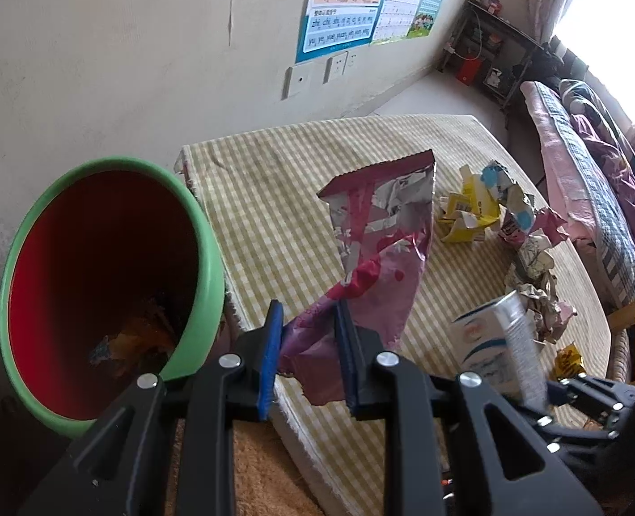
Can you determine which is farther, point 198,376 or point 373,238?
point 373,238

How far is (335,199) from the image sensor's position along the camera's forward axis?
167 mm

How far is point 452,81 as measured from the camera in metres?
1.719

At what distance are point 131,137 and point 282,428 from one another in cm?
41.7

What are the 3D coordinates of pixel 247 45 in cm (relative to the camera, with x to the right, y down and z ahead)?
(-12.3, -37.3, 36.9)

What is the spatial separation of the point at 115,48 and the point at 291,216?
12.29 inches

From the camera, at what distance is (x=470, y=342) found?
17.6cm

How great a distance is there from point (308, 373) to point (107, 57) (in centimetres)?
38.9

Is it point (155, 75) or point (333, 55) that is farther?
point (333, 55)

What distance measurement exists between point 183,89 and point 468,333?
48.0cm

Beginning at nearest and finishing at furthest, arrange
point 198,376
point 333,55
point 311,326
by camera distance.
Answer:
point 198,376 < point 311,326 < point 333,55

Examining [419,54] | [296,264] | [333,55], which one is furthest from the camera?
[419,54]

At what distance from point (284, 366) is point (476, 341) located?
0.143 meters

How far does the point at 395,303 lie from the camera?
0.420ft

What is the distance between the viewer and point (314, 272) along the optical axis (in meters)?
0.227

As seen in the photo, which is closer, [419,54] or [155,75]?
[155,75]

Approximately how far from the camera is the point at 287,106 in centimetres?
61.5

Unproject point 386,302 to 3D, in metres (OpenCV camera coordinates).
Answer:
(0.033, 0.021, 0.128)

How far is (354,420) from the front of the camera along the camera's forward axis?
0.177 m

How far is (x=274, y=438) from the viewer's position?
168 millimetres

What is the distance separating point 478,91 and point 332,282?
8.382ft

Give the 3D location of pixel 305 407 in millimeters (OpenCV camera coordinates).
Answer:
(-8, 107, 176)

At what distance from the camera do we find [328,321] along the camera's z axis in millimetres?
120
